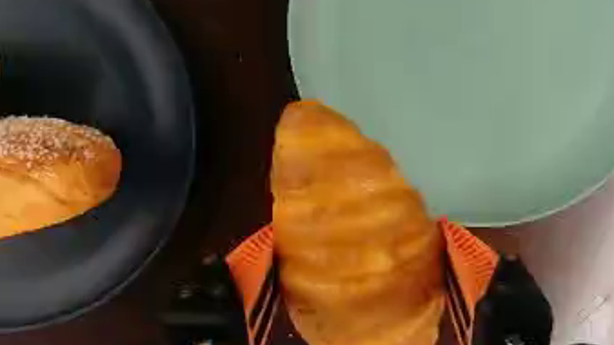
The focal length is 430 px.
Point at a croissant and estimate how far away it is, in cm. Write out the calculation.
Location: (358, 244)
Edge pixels: (280, 267), (440, 259)
Size in the image = sqrt((440 - 280)^2 + (267 - 259)^2) = 160 px
Actual size: about 5.9 cm
Depth = focal length * actual size / size in the image = 430 * 5.9 / 160 = 15.9 cm
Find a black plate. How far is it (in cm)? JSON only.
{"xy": [88, 57], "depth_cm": 28.1}
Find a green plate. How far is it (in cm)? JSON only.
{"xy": [484, 8], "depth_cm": 29.2}
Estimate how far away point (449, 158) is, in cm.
30.0
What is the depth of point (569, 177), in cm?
30.1
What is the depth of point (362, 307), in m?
0.151
